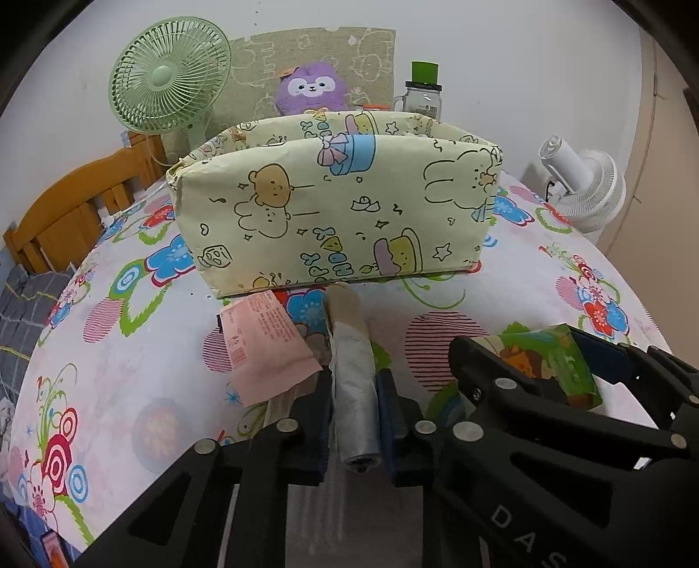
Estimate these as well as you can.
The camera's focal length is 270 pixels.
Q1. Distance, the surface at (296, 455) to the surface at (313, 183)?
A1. I'd say 11.7 centimeters.

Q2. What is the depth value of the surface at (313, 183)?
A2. I'd say 12.2 centimeters.

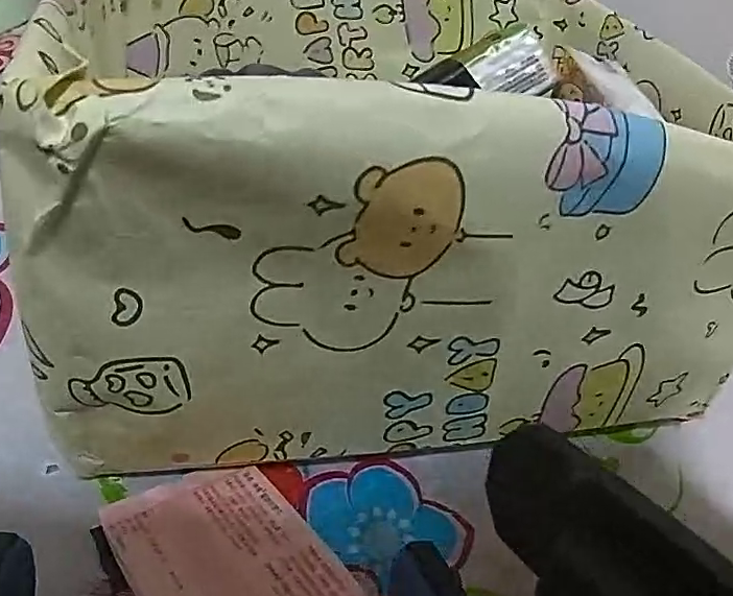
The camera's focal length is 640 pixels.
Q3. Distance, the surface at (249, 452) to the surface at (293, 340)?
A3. I'd say 3.8 centimeters.

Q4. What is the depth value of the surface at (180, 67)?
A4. I'd say 21.7 centimeters.

